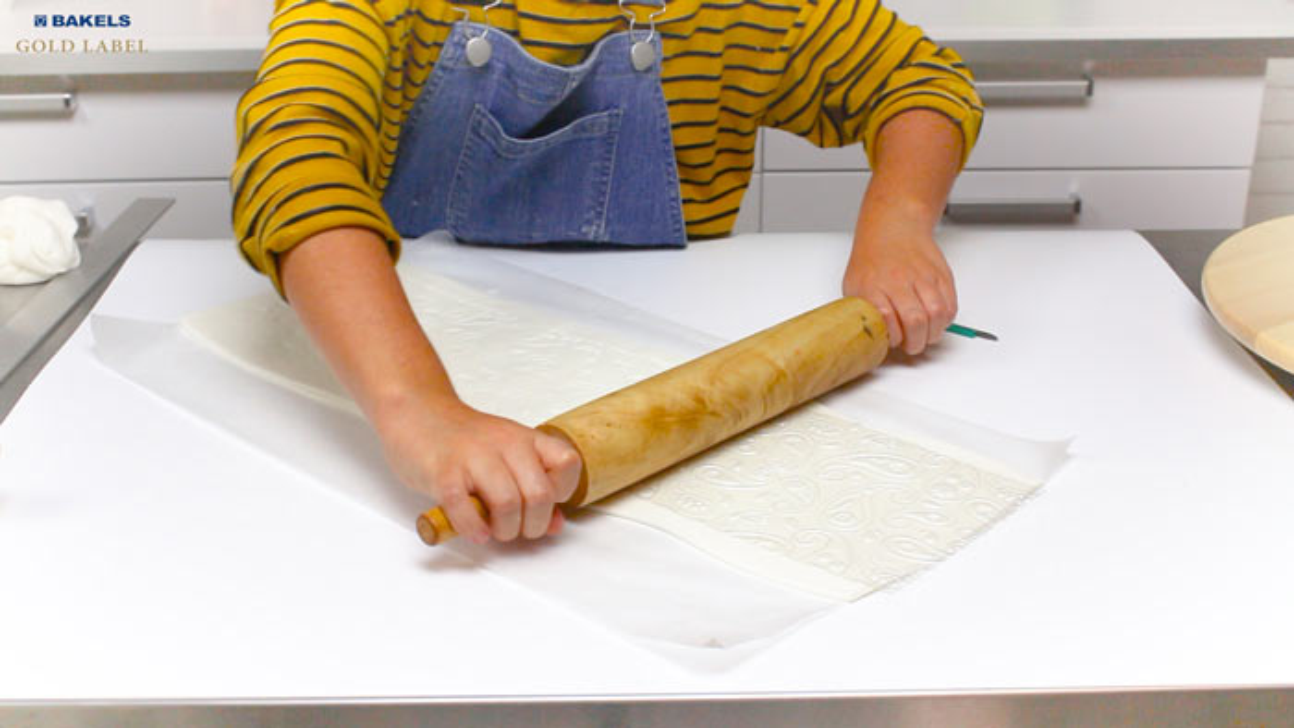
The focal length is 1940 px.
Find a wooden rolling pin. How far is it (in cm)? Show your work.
Location: (707, 401)
Edges: (418, 531), (884, 324)
Size in the image = √((884 − 418)² + (531 − 324)²) = 510 px
Physical size ≈ 35.2 cm
Depth = focal length × physical size ÷ size in the image = 1940 × 35.2 ÷ 510 = 133.9 cm
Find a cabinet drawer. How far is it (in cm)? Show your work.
Location: (1089, 128)
Edges: (764, 157), (1259, 113)
Size in the image = √((1259 − 764)² + (157 − 113)²) = 497 px
Physical size ≈ 67.4 cm
Depth = focal length × physical size ÷ size in the image = 1940 × 67.4 ÷ 497 = 263.1 cm
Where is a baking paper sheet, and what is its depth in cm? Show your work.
Location: (590, 547)
Edges: (102, 355), (1034, 481)
Size in the image = √((1034 − 102)² + (481 − 355)²) = 940 px
Physical size ≈ 62.1 cm
Depth = focal length × physical size ÷ size in the image = 1940 × 62.1 ÷ 940 = 128.2 cm
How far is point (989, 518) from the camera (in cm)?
126.0
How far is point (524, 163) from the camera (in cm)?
178.4
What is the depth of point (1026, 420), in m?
1.39
